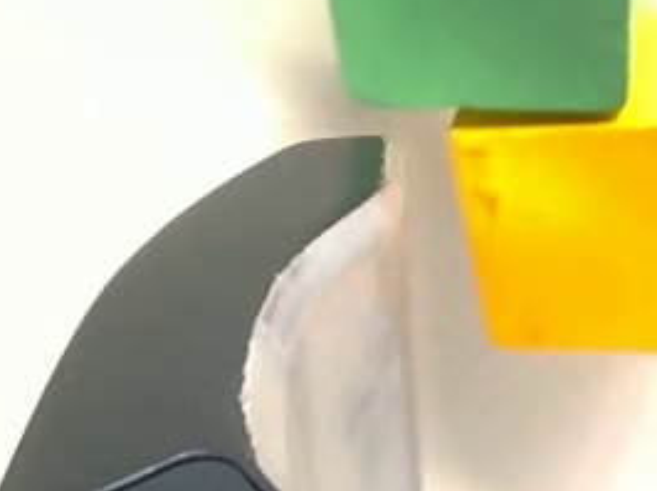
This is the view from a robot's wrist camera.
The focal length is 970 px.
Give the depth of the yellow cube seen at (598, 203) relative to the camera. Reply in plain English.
Looking through the camera, the yellow cube seen at (598, 203) is about 5.3 inches away.
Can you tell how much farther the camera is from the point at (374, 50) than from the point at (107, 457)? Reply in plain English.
The range offset of the point at (374, 50) beyond the point at (107, 457) is 2.2 inches.
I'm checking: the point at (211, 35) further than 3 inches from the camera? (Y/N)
Y
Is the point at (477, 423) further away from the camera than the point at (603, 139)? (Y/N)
Y
